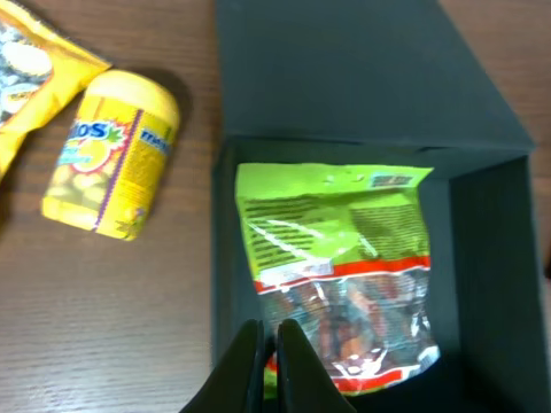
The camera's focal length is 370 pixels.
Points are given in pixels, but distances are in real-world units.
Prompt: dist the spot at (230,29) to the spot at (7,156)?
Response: The Euclidean distance from the spot at (230,29) to the spot at (7,156) measures 15.7 cm.

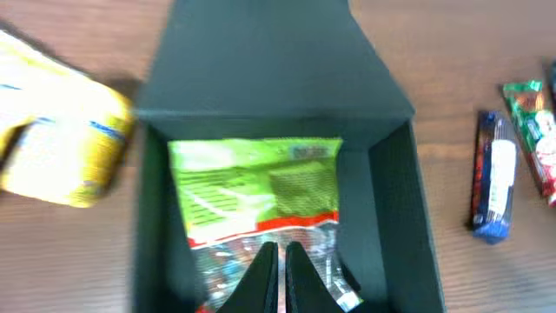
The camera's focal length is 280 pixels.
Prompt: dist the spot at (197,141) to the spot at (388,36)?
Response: The Euclidean distance from the spot at (197,141) to the spot at (388,36) measures 25.5 cm.

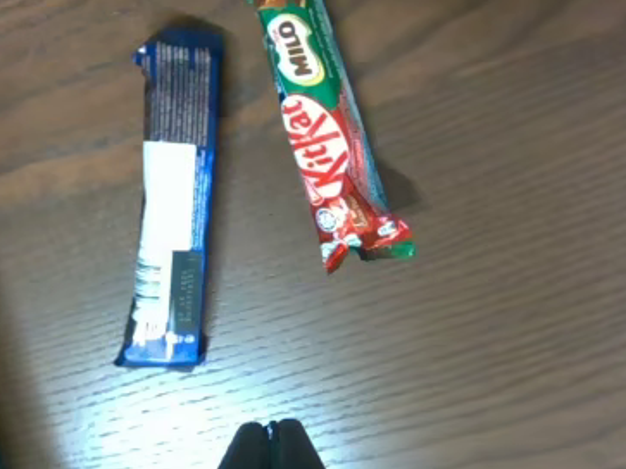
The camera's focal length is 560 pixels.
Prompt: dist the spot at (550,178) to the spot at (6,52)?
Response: The Euclidean distance from the spot at (550,178) to the spot at (6,52) measures 23.5 cm.

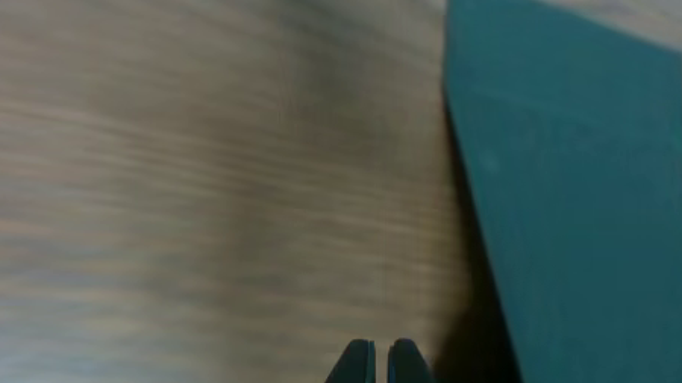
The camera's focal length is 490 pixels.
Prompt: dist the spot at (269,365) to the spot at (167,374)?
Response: The Euclidean distance from the spot at (269,365) to the spot at (167,374) measures 4.0 cm.

